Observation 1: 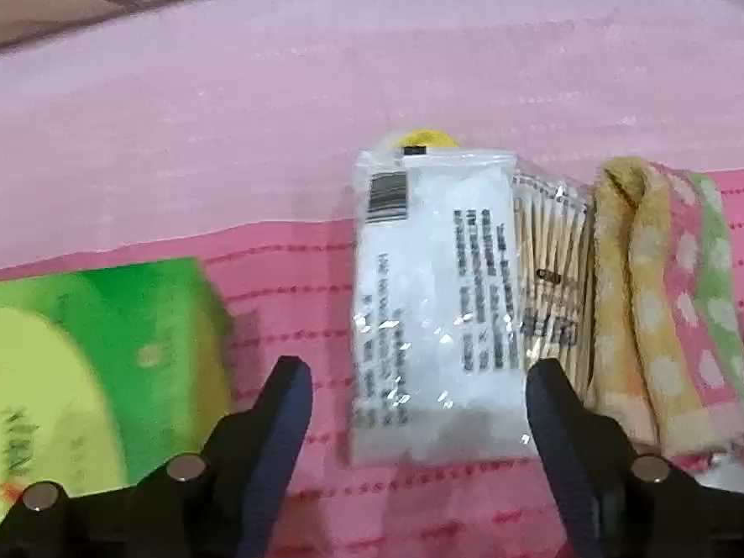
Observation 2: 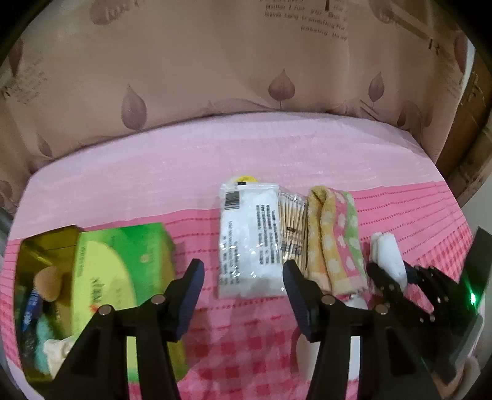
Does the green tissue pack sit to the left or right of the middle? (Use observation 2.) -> Left
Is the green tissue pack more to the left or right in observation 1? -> Left
